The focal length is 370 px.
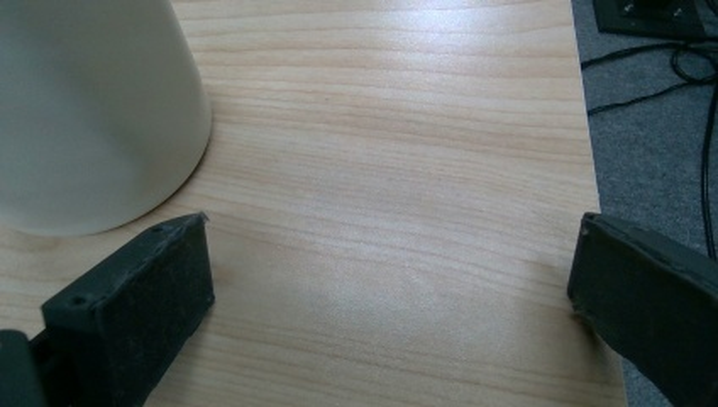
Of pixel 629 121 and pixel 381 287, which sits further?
pixel 629 121

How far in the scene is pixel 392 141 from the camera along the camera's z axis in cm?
11.7

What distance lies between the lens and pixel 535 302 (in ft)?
0.309

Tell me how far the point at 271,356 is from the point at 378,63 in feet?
0.333

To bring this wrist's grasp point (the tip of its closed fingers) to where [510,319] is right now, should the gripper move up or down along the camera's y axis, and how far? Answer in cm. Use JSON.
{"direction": "down", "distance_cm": 2.3}

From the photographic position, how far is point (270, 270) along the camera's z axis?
9.9cm

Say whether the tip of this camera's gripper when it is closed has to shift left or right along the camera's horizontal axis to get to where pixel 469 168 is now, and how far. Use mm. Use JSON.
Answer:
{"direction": "right", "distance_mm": 25}

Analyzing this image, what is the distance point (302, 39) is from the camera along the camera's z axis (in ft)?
0.453

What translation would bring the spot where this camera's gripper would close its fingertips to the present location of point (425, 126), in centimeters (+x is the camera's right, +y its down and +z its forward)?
(1.3, -3.1, 0.7)

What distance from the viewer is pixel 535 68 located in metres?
0.130

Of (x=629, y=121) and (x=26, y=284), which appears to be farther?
(x=629, y=121)

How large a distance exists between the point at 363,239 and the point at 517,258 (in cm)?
4.2

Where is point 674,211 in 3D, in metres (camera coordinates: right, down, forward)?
(0.726, 0.018, 0.838)

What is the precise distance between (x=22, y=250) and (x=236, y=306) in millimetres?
64

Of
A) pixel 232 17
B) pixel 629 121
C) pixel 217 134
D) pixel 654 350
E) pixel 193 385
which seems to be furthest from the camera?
pixel 629 121

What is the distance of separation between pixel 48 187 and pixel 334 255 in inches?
2.68

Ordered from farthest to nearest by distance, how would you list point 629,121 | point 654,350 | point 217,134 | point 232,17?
point 629,121
point 232,17
point 217,134
point 654,350

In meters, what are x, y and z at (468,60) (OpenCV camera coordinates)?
(0.040, -0.052, 0.132)

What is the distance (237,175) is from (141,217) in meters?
0.029

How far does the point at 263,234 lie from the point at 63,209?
48mm

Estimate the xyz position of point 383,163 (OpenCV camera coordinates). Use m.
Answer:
(0.008, -0.012, 0.113)

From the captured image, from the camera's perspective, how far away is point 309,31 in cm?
14.0

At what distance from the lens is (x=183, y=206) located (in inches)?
4.25

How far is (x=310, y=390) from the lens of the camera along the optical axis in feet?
0.283

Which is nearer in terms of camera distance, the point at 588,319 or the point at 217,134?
the point at 588,319

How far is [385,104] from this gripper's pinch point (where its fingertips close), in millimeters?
41

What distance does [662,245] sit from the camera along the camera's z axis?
0.065 metres
